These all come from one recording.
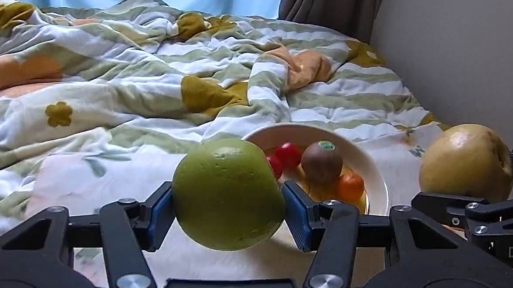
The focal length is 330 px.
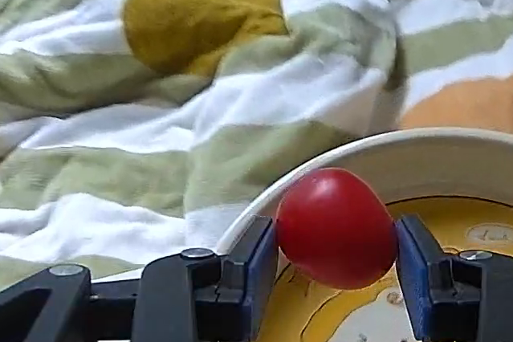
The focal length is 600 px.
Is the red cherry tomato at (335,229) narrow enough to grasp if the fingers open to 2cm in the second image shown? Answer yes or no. No.
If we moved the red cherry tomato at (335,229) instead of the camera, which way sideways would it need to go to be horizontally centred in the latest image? Left.
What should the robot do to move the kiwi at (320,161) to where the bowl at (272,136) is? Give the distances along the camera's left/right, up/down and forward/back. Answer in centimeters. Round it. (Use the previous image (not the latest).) Left: 5cm, up: 3cm, forward: 5cm.
